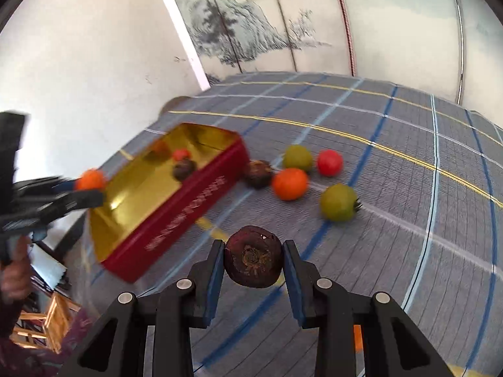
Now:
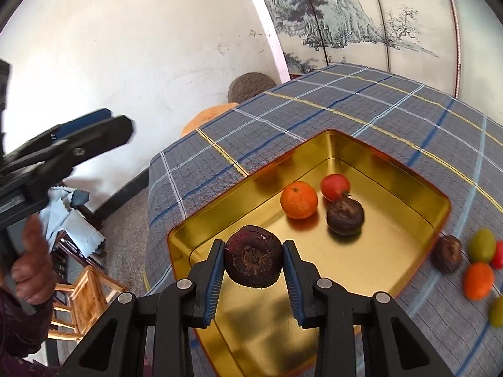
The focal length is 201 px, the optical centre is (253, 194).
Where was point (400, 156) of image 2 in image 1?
[242, 127]
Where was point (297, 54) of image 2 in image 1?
[217, 73]
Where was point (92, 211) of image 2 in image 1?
[52, 248]
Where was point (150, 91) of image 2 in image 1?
[89, 125]
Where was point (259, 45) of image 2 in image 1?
[183, 70]
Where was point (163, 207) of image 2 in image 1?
hidden
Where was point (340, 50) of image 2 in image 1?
[252, 62]
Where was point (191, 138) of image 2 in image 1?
[115, 156]
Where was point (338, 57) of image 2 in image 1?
[251, 69]
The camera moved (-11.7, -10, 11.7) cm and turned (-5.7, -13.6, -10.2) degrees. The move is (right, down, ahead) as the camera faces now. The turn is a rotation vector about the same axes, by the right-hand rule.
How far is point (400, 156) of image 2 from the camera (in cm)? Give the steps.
Match in image 1: (242, 127)
Lens distortion: too large to triangulate
Depth ≈ 22.3 cm
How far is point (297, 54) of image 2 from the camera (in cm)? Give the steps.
Match in image 1: (217, 73)
Lens distortion: too large to triangulate
Depth ≈ 131.4 cm
